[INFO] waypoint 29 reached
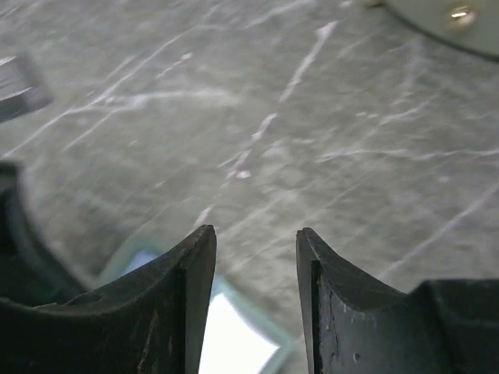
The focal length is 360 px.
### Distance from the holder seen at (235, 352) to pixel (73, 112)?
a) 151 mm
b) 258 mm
b

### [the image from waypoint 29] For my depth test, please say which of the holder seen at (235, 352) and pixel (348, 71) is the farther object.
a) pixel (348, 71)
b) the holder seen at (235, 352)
a

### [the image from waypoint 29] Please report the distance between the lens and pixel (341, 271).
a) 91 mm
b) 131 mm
a

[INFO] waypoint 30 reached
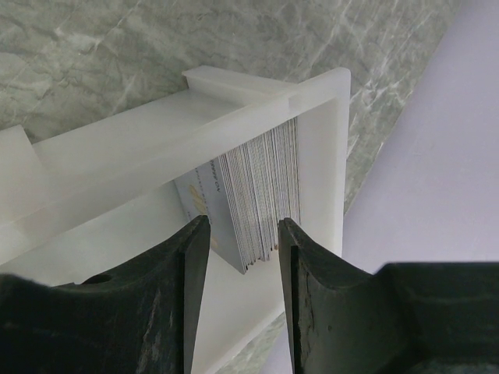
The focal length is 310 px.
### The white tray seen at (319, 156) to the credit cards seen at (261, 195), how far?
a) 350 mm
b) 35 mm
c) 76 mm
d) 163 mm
b

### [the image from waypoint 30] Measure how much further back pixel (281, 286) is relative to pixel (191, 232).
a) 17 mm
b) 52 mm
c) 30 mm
b

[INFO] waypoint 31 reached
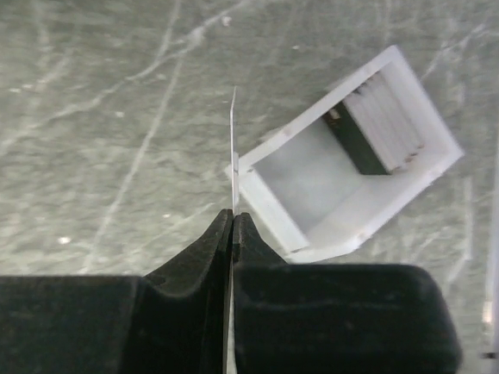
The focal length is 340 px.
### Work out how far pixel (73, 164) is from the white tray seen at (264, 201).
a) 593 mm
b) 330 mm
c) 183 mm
c

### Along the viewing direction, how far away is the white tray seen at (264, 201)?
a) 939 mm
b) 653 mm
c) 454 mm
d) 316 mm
d

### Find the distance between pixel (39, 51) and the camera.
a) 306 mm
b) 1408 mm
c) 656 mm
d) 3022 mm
a

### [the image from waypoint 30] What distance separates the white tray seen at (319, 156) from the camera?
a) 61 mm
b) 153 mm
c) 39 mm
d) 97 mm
b

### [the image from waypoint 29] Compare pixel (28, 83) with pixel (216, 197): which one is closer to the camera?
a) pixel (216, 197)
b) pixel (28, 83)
b

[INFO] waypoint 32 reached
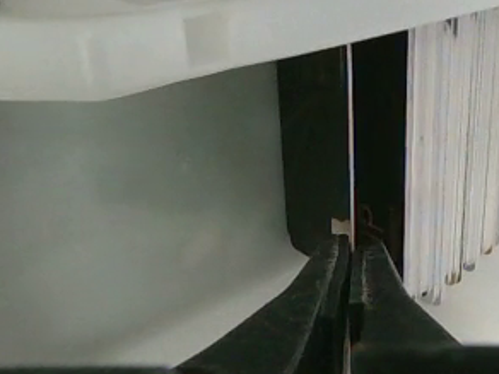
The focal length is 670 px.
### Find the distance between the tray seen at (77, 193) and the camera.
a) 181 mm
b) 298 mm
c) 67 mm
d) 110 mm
a

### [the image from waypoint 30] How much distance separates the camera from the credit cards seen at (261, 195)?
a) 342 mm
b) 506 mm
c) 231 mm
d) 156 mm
d

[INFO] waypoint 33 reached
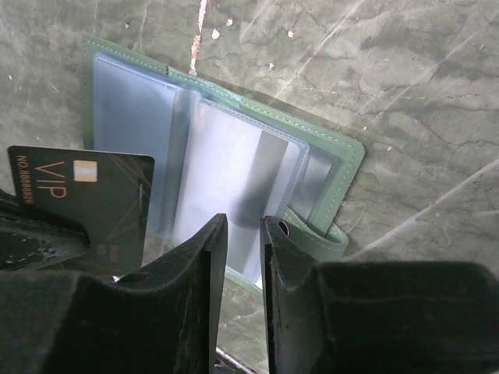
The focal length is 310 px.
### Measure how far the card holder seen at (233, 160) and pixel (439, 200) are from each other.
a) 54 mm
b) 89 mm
b

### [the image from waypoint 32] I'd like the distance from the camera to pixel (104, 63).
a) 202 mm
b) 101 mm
b

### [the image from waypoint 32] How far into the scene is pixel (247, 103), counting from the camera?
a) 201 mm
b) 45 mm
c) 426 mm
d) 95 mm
a

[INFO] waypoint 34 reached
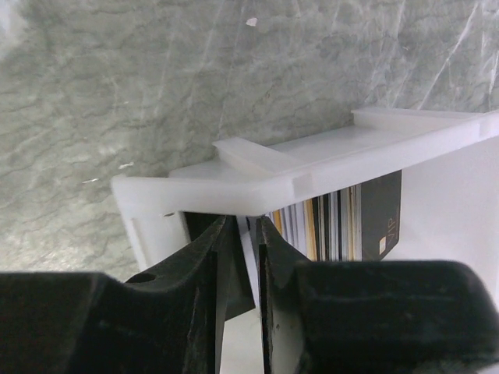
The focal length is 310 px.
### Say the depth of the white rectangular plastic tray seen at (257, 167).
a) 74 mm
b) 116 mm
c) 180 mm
b

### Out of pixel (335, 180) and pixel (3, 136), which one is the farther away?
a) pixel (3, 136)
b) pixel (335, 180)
a

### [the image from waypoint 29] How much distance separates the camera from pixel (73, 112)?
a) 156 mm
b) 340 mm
b

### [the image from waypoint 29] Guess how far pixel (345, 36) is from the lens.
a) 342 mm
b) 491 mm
a

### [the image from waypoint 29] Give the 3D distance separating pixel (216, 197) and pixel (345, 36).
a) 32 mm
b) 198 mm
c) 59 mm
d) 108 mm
b

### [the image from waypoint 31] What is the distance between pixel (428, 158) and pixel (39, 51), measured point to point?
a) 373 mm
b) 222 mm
a

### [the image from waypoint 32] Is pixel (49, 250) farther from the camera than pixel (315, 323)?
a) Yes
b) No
a

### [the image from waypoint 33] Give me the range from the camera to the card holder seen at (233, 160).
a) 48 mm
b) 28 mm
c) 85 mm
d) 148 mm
d

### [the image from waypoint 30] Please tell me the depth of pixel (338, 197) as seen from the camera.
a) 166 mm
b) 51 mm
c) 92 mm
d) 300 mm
a

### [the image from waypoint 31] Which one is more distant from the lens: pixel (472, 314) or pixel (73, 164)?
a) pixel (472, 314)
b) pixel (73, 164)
a

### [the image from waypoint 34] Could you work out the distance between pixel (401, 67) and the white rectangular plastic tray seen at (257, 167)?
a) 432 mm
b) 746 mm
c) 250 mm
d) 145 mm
d

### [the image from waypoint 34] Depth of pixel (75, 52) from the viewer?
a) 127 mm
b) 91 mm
a

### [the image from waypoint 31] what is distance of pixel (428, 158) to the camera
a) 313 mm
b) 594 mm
a

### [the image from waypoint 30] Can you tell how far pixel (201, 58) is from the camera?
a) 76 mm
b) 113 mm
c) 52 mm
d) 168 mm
d

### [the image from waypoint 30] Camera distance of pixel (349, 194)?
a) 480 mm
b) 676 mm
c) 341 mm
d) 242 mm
c

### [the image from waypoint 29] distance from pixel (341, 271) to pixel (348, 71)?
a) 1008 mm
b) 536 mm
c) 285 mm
c

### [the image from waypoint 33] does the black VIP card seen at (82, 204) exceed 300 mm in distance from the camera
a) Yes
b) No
b

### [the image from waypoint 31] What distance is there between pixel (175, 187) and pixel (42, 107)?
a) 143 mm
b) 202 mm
a

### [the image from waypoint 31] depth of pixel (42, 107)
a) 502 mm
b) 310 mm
b

